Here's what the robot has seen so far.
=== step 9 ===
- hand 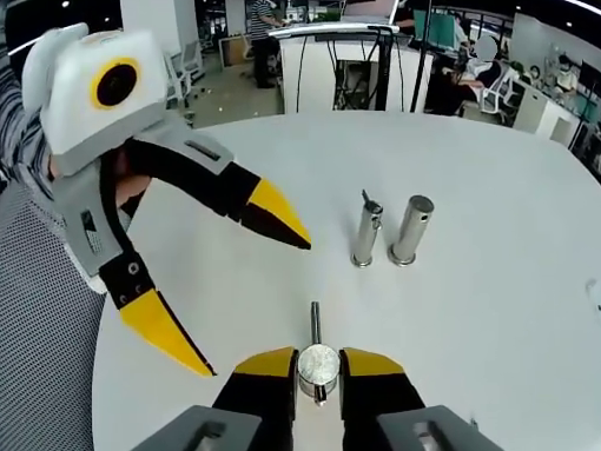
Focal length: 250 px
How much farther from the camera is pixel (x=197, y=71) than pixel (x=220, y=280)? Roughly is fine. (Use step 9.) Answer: About 306 centimeters.
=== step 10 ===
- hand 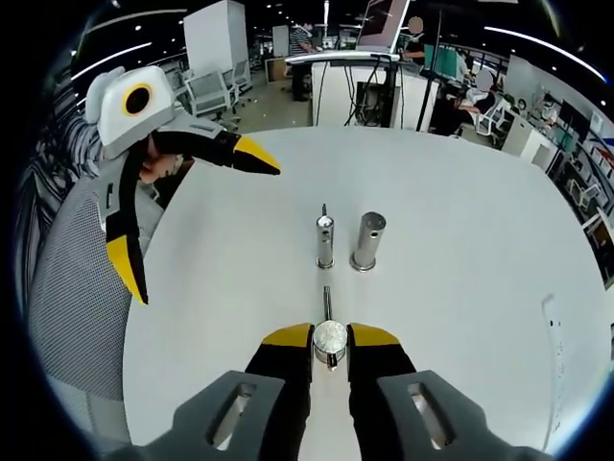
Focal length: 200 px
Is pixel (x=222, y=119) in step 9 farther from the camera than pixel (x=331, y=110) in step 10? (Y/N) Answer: Y.
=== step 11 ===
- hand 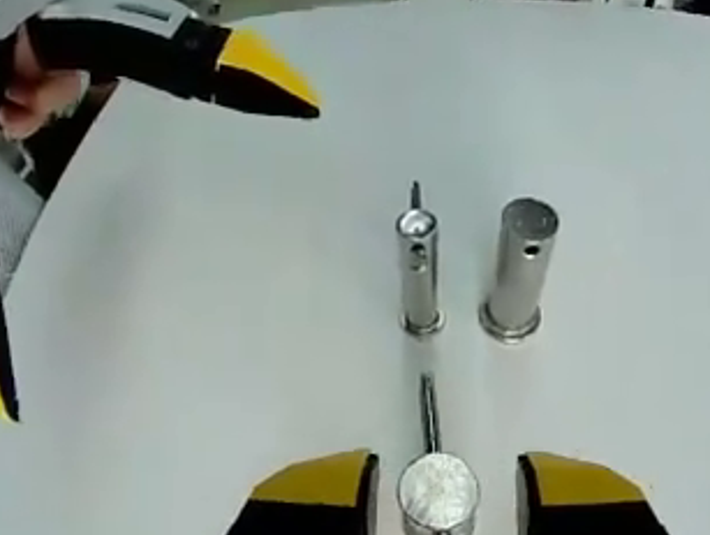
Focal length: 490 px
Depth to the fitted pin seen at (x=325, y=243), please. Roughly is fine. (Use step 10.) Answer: About 17 centimeters.
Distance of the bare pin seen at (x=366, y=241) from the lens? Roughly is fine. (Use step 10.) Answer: About 16 centimeters.
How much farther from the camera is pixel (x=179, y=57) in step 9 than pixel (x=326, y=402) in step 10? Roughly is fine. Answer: 232 centimeters.
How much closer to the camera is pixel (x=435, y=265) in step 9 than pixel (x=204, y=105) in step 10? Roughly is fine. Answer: 159 centimeters.
